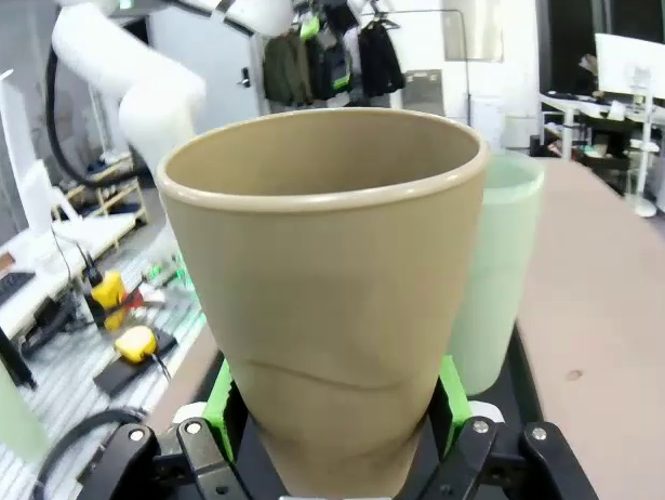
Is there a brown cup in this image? yes
